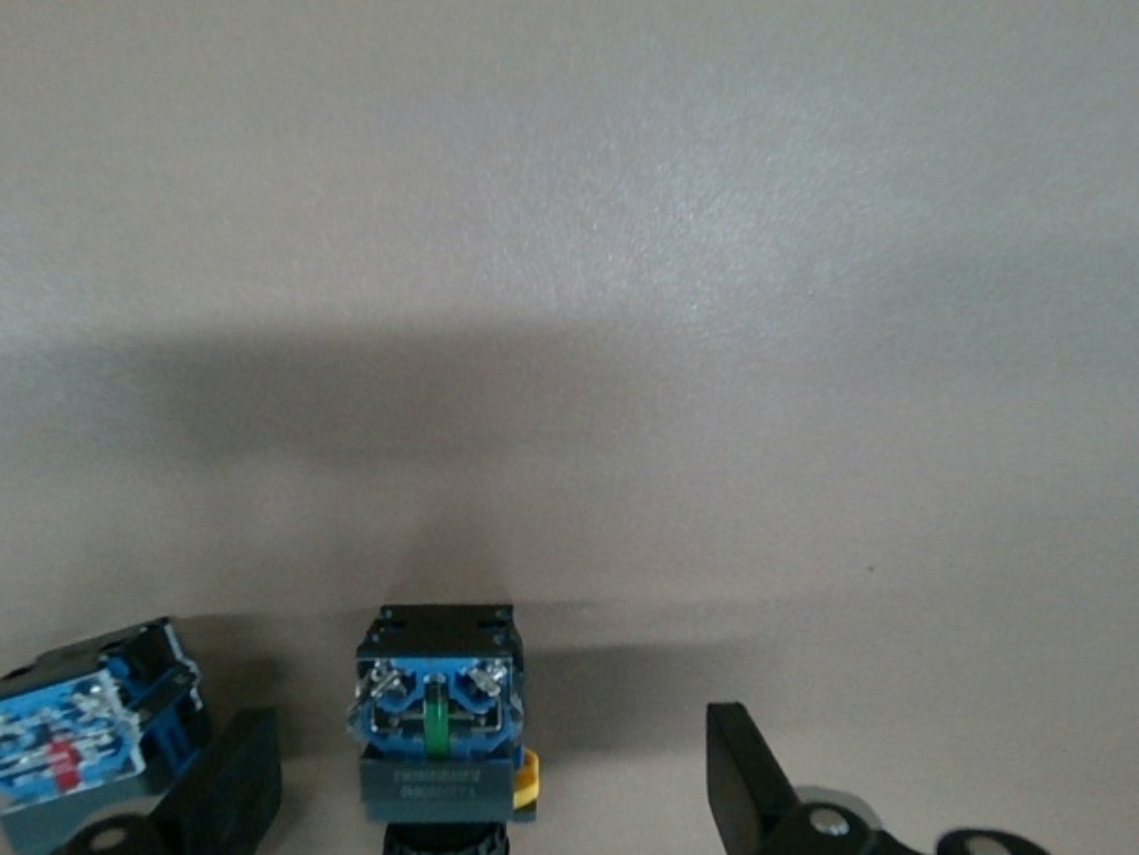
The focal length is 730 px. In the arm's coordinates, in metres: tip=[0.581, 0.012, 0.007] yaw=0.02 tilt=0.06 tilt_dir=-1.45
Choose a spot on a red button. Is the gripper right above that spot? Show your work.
Red button: pixel (439, 754)
Going straight down, the gripper lands at: (492, 718)
Error right in the picture ≈ -0.010 m
Error up in the picture ≈ -0.001 m
Picture right, in the arm's axes = (cos(yaw), sin(yaw)) = (cos(0.02), sin(0.02)) = (1.000, 0.020)
Picture up, in the arm's axes = (-sin(yaw), cos(yaw)) = (-0.020, 1.000)
Move = error right × picture right + error up × picture up = -0.010 × (1.000, 0.020) + (-0.001) × (-0.020, 1.000) = (-0.010, -0.001) m
Goal = tip + move = (0.581, 0.012) + (-0.010, -0.001) = (0.571, 0.011) m
Length of the move = √((-0.010)² + (-0.001)²) = 0.010 m
Lined up (within 0.02 m)? 0.010 < 0.02, so yes
